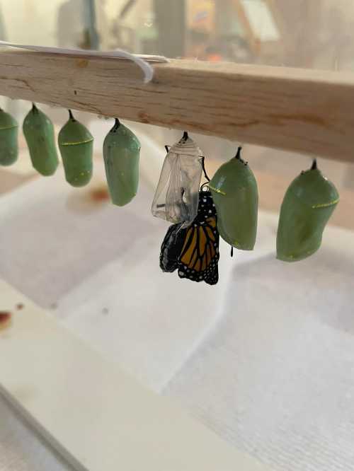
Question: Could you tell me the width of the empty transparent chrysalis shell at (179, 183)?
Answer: 1.2 centimeters wide.

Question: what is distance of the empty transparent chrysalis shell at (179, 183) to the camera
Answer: It's about 19.1 centimeters away.

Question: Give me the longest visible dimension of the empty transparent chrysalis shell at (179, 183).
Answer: About 2.6 centimeters, I think.

